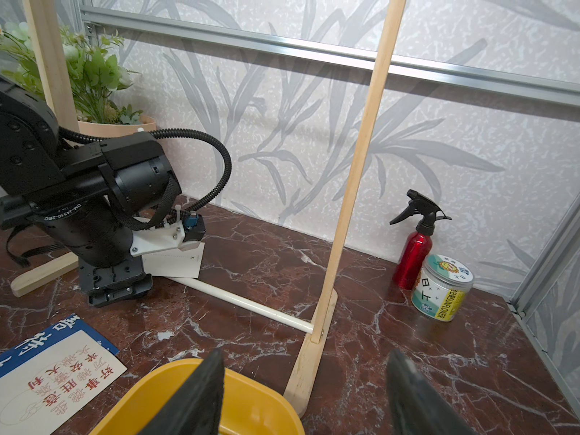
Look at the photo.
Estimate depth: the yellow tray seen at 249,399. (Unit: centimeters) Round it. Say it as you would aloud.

Twenty-four centimetres.

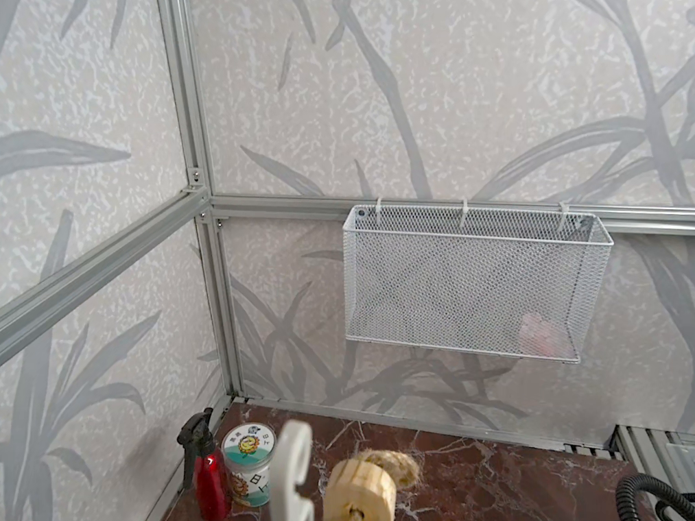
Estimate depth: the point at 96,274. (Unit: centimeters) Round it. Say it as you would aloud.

Fifty-two centimetres.

